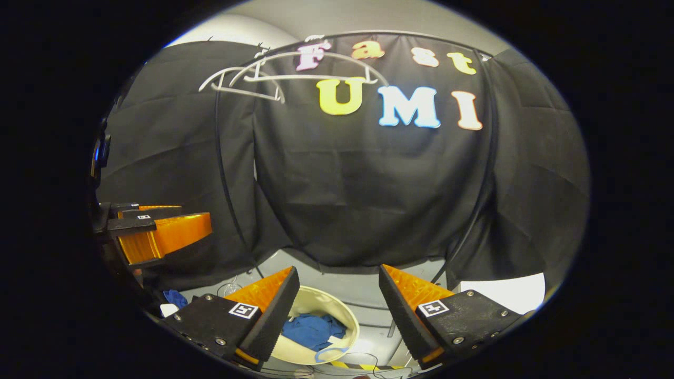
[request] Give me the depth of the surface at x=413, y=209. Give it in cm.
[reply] The surface at x=413, y=209 lies at roughly 94.9 cm from the camera.
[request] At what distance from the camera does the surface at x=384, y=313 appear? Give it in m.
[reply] Relative to the camera, the surface at x=384, y=313 sits at a depth of 0.777 m.
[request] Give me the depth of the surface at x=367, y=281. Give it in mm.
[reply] From the viewpoint of this photo, the surface at x=367, y=281 is 1058 mm away.
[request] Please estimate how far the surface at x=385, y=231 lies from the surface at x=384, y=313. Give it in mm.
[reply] The 3D distance between the surface at x=385, y=231 and the surface at x=384, y=313 comes to 639 mm.
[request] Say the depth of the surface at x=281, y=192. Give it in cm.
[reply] From where the picture was taken, the surface at x=281, y=192 is about 113.4 cm away.
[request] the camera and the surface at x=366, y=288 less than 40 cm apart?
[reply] No.
